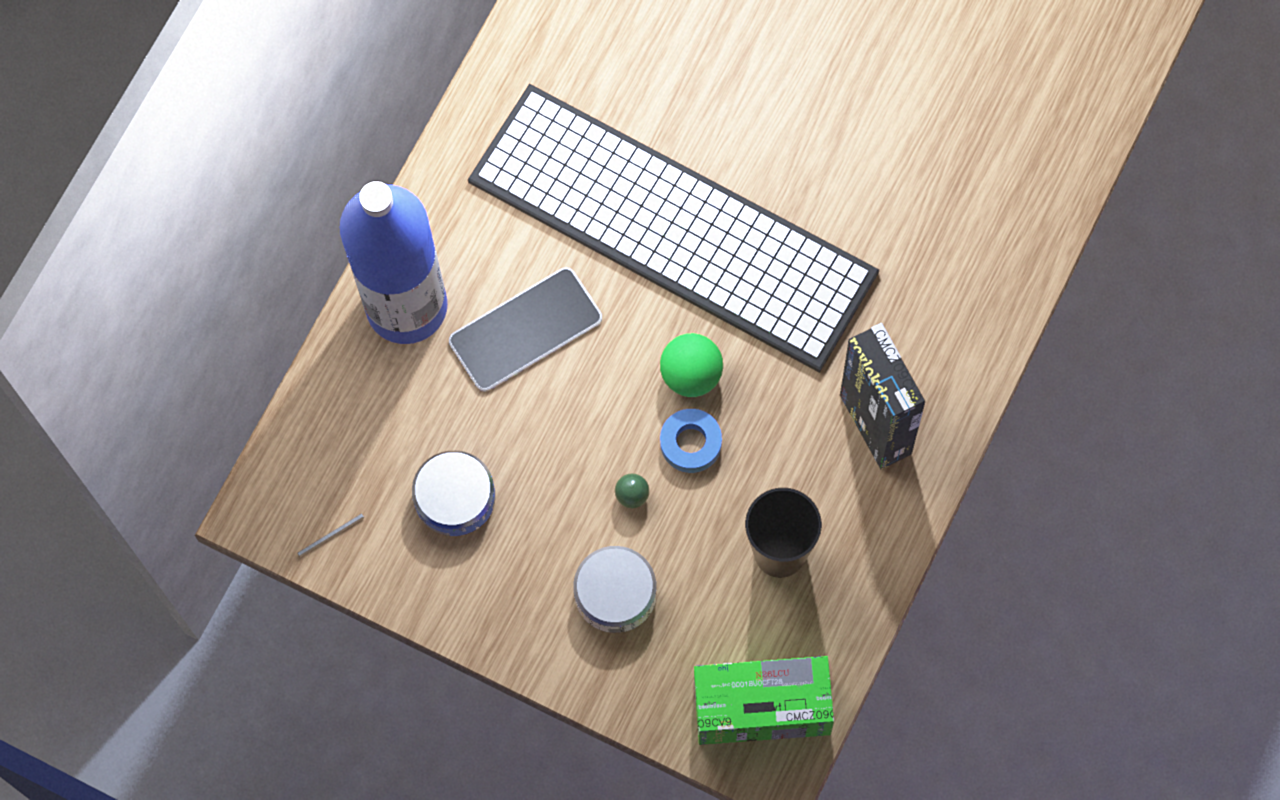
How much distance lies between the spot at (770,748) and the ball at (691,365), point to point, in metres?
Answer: 0.4 m
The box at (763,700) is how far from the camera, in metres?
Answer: 2.8 m
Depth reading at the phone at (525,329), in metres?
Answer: 3.0 m
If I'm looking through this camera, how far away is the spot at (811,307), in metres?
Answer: 3.0 m
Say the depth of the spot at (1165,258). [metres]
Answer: 3.8 m
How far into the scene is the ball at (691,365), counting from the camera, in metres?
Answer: 2.9 m
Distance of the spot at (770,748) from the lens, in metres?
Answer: 2.9 m
